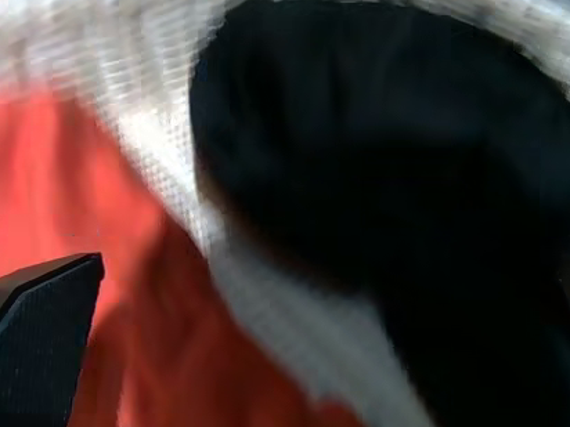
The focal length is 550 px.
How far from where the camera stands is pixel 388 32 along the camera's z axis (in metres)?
0.189

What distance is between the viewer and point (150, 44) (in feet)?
0.775

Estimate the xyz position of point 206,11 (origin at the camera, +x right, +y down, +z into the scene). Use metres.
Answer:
(-0.036, -0.092, 0.247)

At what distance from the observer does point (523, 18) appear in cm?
25.9

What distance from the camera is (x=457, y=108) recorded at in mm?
184

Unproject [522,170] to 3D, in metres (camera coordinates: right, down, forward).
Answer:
(0.074, -0.013, 0.170)

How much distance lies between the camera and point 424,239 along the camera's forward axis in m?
0.177

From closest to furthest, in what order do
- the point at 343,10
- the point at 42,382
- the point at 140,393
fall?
1. the point at 42,382
2. the point at 140,393
3. the point at 343,10

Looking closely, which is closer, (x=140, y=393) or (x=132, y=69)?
(x=140, y=393)

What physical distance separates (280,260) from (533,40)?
0.166 m

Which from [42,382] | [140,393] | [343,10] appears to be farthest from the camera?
[343,10]

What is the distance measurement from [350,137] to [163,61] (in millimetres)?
109

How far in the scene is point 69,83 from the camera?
0.219 meters

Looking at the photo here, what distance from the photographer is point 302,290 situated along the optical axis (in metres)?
0.210

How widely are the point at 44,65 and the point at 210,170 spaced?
83 mm

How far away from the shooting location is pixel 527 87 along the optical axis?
0.208 meters

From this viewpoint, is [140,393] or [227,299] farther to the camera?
[227,299]

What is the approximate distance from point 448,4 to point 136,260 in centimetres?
21.2

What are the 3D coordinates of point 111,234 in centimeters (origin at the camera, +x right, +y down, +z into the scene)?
(-5.1, 0.6, 15.7)

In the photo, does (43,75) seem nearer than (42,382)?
No

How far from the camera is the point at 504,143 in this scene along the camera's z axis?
175mm

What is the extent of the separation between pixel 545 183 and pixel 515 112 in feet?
0.111
